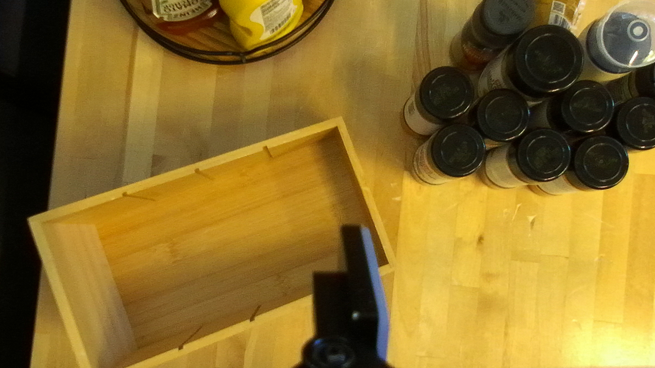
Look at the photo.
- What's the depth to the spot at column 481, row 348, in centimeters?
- Judging by eye, the spot at column 481, row 348 is 57.3cm from the camera.
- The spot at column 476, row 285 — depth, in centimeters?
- The spot at column 476, row 285 appears at a camera distance of 57.7cm.
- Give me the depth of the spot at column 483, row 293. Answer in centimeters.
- Measured from the camera, the spot at column 483, row 293 is 57.7cm away.
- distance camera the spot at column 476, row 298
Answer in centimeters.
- The spot at column 476, row 298 has a depth from the camera of 57.6cm.
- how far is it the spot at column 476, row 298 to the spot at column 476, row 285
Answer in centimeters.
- The vector from the spot at column 476, row 298 to the spot at column 476, row 285 has a length of 1.3cm.
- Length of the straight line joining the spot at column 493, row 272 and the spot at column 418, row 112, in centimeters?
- As the crow flies, the spot at column 493, row 272 to the spot at column 418, row 112 is 18.3cm.
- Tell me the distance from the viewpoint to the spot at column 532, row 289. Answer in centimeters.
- Seen from the camera, the spot at column 532, row 289 lies at a depth of 57.9cm.
